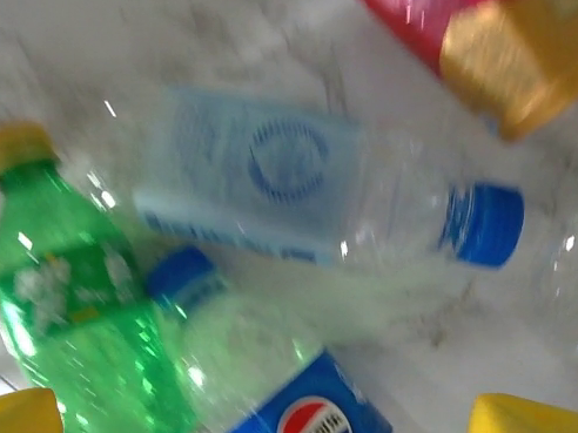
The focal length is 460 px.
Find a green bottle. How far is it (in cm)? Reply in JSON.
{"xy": [78, 324], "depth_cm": 17.7}
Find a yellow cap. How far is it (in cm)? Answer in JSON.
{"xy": [15, 144], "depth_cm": 20.2}
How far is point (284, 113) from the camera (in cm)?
16.2
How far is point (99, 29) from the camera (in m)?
0.23
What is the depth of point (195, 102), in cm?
16.8
